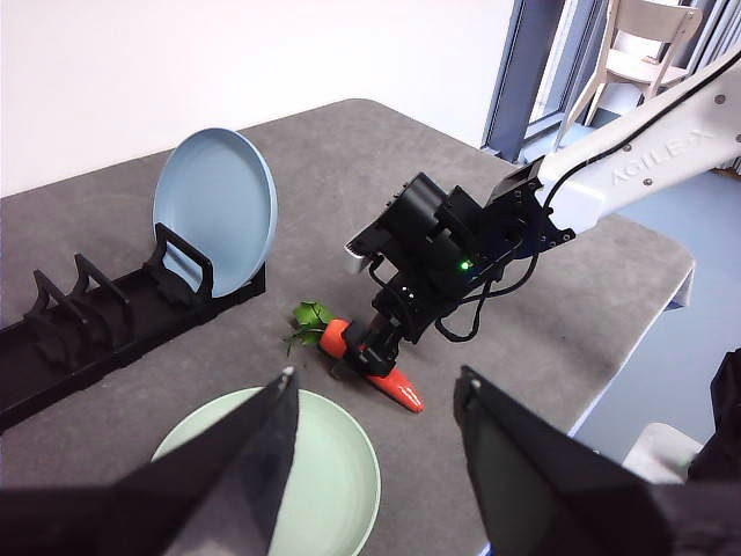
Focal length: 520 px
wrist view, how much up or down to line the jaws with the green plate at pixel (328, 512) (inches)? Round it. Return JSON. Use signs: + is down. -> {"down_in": 11}
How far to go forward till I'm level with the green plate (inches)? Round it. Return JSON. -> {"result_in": 10}
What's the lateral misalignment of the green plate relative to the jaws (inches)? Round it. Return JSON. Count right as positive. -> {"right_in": -2}
